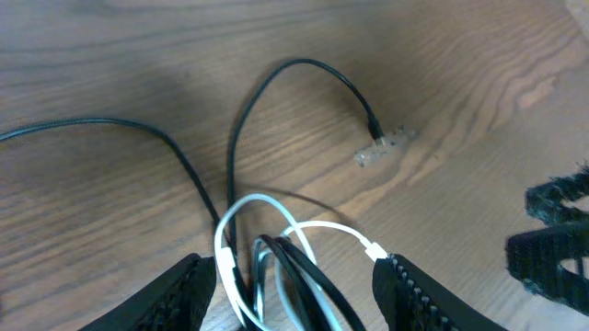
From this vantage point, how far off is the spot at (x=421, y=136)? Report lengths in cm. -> 31.5 centimetres
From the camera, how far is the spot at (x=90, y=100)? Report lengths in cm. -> 20.9 centimetres
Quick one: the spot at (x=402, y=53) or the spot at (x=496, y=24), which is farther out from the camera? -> The spot at (x=496, y=24)
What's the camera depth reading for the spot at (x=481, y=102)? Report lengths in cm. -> 36.7 centimetres
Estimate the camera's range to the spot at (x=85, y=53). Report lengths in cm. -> 21.6 centimetres
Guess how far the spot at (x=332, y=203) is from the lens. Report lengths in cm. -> 25.7 centimetres
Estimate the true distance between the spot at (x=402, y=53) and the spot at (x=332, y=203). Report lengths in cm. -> 20.0 centimetres
